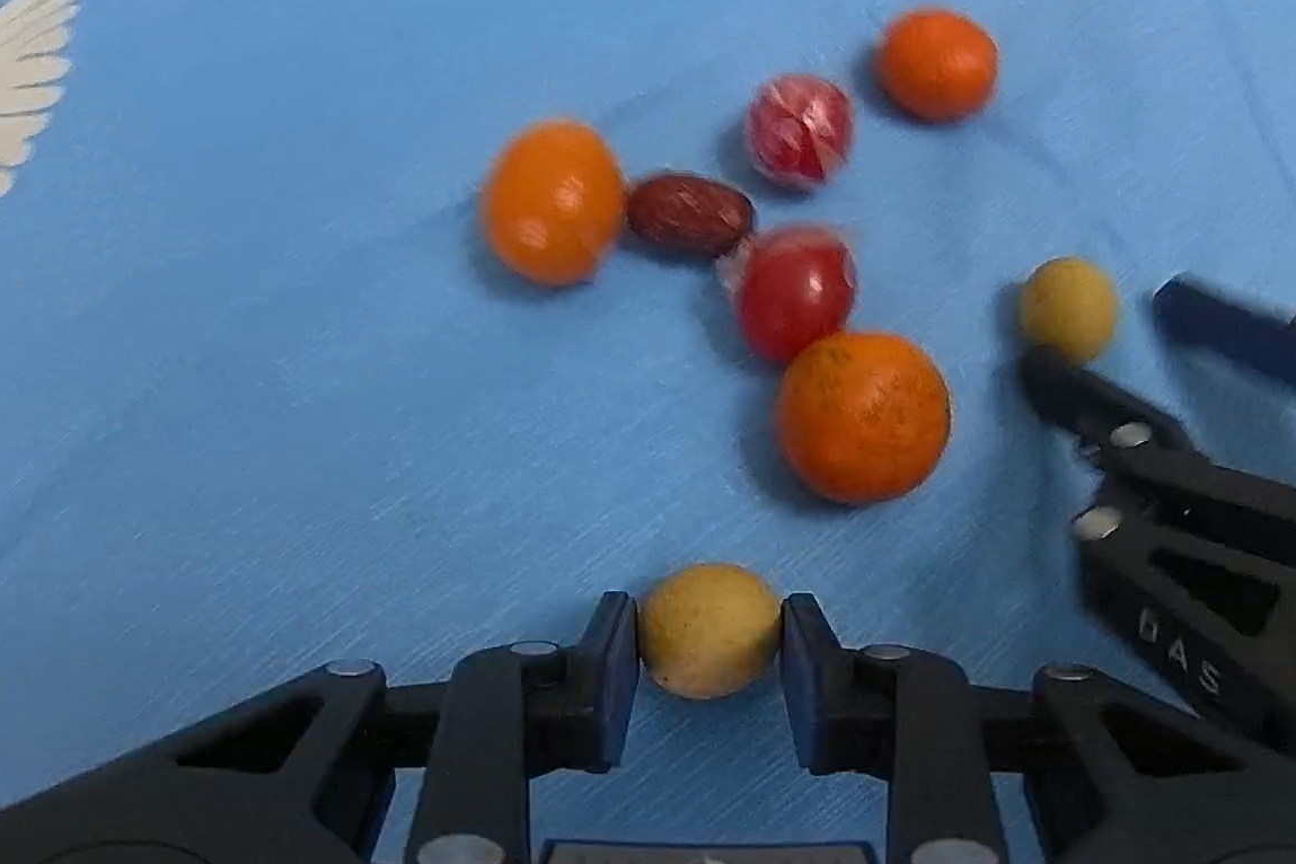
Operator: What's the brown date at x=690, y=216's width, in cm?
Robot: ~2.0cm
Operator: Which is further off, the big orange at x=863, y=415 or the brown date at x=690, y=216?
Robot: the brown date
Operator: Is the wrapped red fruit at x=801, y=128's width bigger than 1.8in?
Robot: no
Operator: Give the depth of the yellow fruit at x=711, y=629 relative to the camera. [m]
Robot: ~0.138m
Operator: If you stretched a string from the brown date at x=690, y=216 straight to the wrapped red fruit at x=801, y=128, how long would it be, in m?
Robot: ~0.038m
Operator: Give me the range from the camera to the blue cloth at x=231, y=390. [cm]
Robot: ~19.1cm
